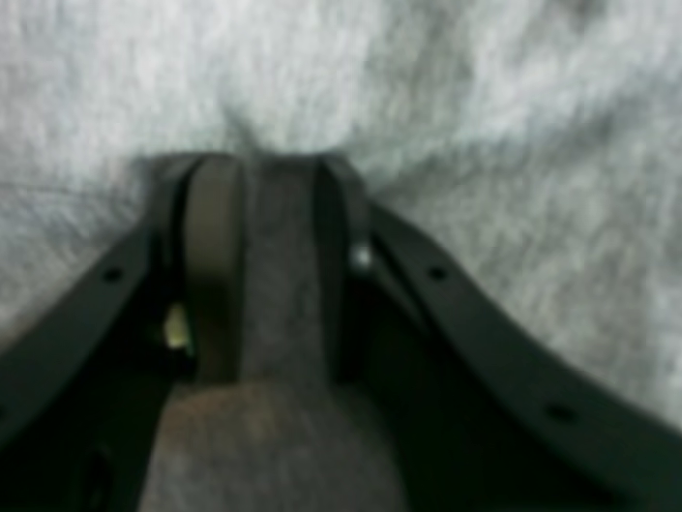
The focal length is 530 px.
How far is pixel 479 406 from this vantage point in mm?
66

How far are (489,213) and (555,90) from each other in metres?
0.028

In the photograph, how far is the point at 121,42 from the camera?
107 mm

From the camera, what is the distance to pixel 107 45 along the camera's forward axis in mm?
107

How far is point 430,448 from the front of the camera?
0.262 feet

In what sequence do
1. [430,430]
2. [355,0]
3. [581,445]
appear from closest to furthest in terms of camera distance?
[581,445]
[430,430]
[355,0]

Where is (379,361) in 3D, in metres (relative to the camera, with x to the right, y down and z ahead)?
(0.006, 0.017, 0.091)

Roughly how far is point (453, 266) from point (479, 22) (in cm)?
5.6

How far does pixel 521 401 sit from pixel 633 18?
89 mm

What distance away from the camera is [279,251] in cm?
10.7

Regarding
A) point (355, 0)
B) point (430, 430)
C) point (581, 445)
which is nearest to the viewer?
point (581, 445)

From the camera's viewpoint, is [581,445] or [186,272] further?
[186,272]

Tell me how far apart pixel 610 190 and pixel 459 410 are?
72 millimetres

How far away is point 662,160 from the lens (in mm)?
118

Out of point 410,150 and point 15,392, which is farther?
point 410,150

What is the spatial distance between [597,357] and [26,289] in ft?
0.418

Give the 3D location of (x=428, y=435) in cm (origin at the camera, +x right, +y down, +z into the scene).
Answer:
(1.2, 2.5, 8.0)

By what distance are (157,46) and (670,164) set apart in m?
0.111

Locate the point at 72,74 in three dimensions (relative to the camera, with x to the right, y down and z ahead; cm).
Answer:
(-5.8, -4.0, 10.7)

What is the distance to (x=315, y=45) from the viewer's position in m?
0.109

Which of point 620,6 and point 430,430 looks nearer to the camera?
point 430,430

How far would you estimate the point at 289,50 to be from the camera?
4.29 inches

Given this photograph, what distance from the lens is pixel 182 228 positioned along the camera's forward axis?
88 mm
